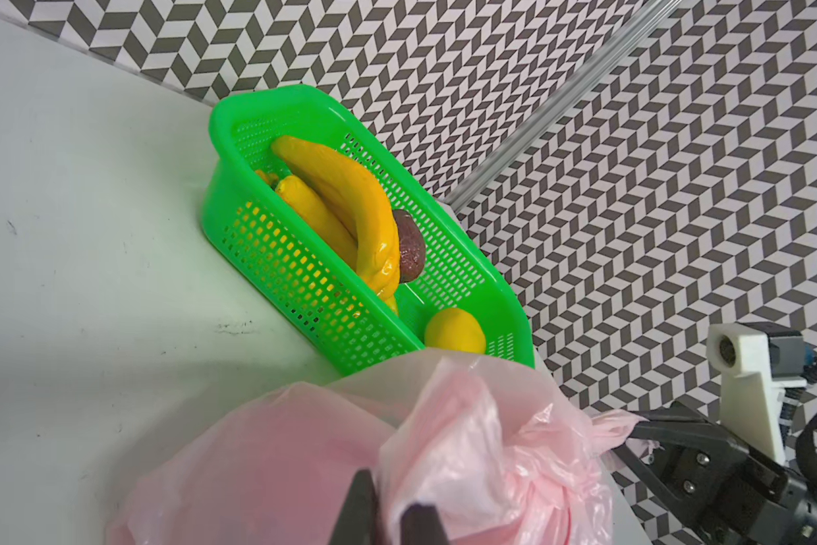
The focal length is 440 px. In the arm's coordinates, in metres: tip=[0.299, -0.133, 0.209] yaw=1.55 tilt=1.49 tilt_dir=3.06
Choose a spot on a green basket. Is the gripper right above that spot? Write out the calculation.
Green basket: pixel (253, 225)
Where the gripper would land: (375, 494)
Gap right in the picture ≈ -0.014 m
Gap up in the picture ≈ 0.256 m
Picture right, in the arm's axes = (cos(yaw), sin(yaw)) = (cos(1.55), sin(1.55)) = (0.021, 1.000)
Picture up, in the arm's axes = (-sin(yaw), cos(yaw)) = (-1.000, 0.021)
Move = gap right * picture right + gap up * picture up = -0.014 * (0.021, 1.000) + 0.256 * (-1.000, 0.021) = (-0.256, -0.009) m
Target = tip + move = (0.299, -0.133) + (-0.256, -0.009) = (0.043, -0.142) m
Length of the move = sqrt((-0.256)^2 + (-0.009)^2) = 0.256 m
Lined up (within 0.02 m)? 0.256 >= 0.02, so no
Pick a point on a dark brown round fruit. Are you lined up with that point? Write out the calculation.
Dark brown round fruit: pixel (412, 239)
Where the gripper would land: (375, 494)
Gap right in the picture ≈ 0.151 m
Gap up in the picture ≈ 0.375 m
Picture right, in the arm's axes = (cos(yaw), sin(yaw)) = (cos(1.55), sin(1.55)) = (0.021, 1.000)
Picture up, in the arm's axes = (-sin(yaw), cos(yaw)) = (-1.000, 0.021)
Move = gap right * picture right + gap up * picture up = 0.151 * (0.021, 1.000) + 0.375 * (-1.000, 0.021) = (-0.372, 0.159) m
Target = tip + move = (0.299, -0.133) + (-0.372, 0.159) = (-0.073, 0.026) m
Length of the move = sqrt((-0.372)^2 + 0.159^2) = 0.405 m
Lined up (within 0.02 m)? 0.405 >= 0.02, so no
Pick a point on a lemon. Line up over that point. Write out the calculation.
Lemon: pixel (451, 332)
Where the gripper would land: (375, 494)
Gap right in the picture ≈ 0.232 m
Gap up in the picture ≈ 0.314 m
Picture right, in the arm's axes = (cos(yaw), sin(yaw)) = (cos(1.55), sin(1.55)) = (0.021, 1.000)
Picture up, in the arm's axes = (-sin(yaw), cos(yaw)) = (-1.000, 0.021)
Move = gap right * picture right + gap up * picture up = 0.232 * (0.021, 1.000) + 0.314 * (-1.000, 0.021) = (-0.309, 0.239) m
Target = tip + move = (0.299, -0.133) + (-0.309, 0.239) = (-0.010, 0.106) m
Length of the move = sqrt((-0.309)^2 + 0.239^2) = 0.391 m
Lined up before the move (within 0.02 m)? 0.391 >= 0.02, so no
